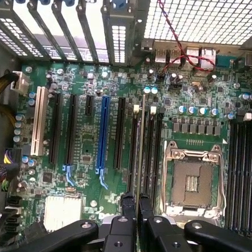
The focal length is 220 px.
Q: How wide is the processor socket at (x=190, y=182), for grasping purposes? Use m.
A: 0.077 m.
Q: the depth at the processor socket at (x=190, y=182)? Use m.
A: 0.279 m.
